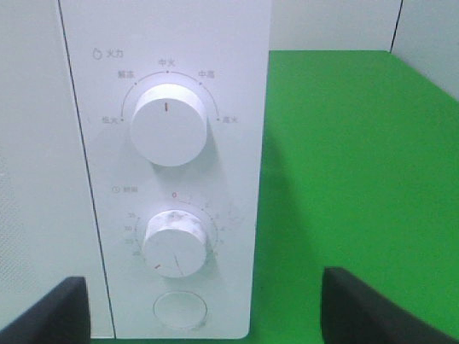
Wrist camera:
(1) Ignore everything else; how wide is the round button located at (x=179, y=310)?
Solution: approximately 3.5 centimetres
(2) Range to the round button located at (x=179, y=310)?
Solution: approximately 28.3 centimetres
